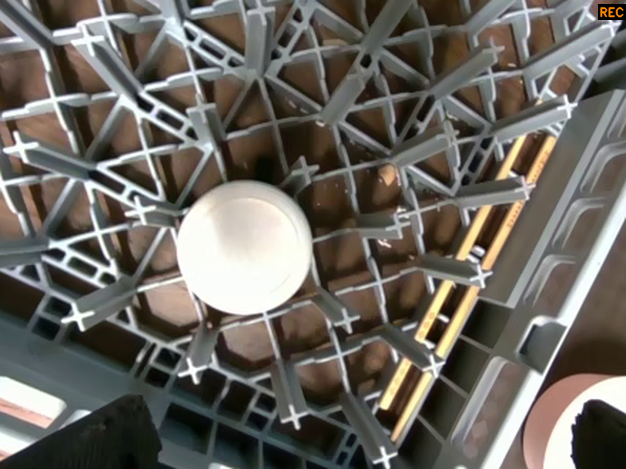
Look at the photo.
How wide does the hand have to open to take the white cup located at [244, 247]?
Approx. 5.7cm

